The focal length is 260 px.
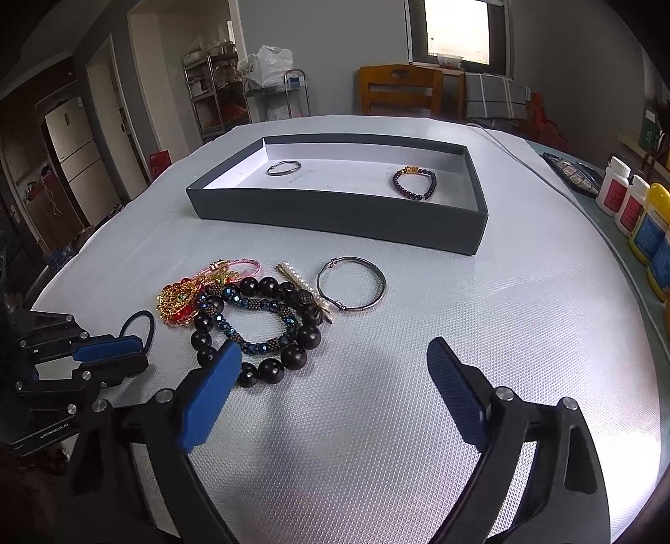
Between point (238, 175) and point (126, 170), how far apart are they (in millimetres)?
3315

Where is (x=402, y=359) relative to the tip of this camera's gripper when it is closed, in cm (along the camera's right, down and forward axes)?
(3.9, 1.2, 0.7)

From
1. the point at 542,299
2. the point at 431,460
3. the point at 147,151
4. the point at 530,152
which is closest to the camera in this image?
the point at 431,460

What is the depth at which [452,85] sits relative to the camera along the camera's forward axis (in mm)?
837

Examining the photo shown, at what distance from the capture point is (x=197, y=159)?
473 mm

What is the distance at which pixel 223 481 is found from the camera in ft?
0.302

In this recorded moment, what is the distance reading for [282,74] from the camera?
94.0cm

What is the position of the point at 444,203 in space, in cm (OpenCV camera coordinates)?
(11.6, -7.3, 24.0)

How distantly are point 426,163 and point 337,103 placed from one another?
1.160 metres

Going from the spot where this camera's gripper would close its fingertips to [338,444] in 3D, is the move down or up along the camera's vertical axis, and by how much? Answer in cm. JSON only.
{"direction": "down", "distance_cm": 4.7}

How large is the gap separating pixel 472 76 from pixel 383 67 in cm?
42.4

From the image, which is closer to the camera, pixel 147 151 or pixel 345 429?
pixel 345 429

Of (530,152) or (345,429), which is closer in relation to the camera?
(345,429)

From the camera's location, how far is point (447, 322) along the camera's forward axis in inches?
5.86

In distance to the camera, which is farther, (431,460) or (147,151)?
(147,151)

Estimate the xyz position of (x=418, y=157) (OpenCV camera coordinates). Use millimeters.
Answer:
(112, -151, 295)

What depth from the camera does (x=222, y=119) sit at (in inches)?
78.46

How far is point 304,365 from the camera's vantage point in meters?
0.135

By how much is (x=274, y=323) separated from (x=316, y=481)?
100 mm

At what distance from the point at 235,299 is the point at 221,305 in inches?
0.55

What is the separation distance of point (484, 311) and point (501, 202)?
0.544ft

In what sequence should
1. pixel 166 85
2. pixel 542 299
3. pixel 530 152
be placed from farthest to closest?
pixel 166 85
pixel 530 152
pixel 542 299

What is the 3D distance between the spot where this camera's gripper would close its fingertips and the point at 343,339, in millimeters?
21

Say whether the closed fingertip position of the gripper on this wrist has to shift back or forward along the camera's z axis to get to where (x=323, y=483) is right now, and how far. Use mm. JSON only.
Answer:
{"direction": "back", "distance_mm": 36}

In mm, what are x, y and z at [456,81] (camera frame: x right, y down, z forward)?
(560, -869, 811)

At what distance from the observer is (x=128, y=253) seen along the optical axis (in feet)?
0.818

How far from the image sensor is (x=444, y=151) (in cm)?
27.5
